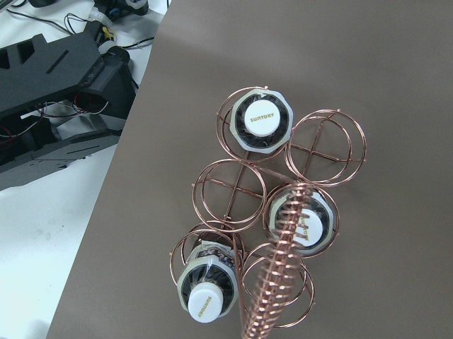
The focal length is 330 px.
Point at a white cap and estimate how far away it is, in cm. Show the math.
Pixel: (205, 305)
Edges: (205, 282), (205, 322)
Size in pixels = 322 - 282 = 40 px
Actual size: about 3.8 cm
Depth = focal length * actual size / size in pixels = 330 * 3.8 / 40 = 31.4 cm
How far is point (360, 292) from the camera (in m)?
0.49
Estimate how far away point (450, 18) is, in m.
0.46
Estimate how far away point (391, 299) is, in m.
0.48
